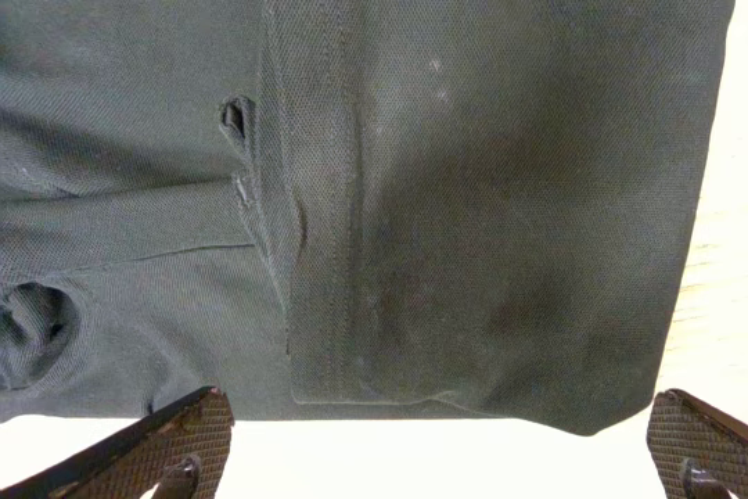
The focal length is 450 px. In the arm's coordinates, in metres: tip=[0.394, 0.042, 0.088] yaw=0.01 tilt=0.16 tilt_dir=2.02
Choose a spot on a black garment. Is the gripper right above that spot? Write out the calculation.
Black garment: pixel (435, 276)
Going straight down, the gripper lands at: (454, 281)
Error right in the image ≈ -0.007 m
Error up in the image ≈ 0.002 m
Image right, in the arm's axes = (cos(yaw), sin(yaw)) = (cos(0.01), sin(0.01)) = (1.000, 0.010)
Image up, in the arm's axes = (-sin(yaw), cos(yaw)) = (-0.010, 1.000)
Move = error right * image right + error up * image up = -0.007 * (1.000, 0.010) + 0.002 * (-0.010, 1.000) = (-0.007, 0.002) m
Target = tip + move = (0.394, 0.042) + (-0.007, 0.002) = (0.387, 0.044) m
Distance to move = sqrt((-0.007)^2 + 0.002^2) = 0.007 m
Lined up (within 0.02 m)? 0.007 < 0.02, so yes
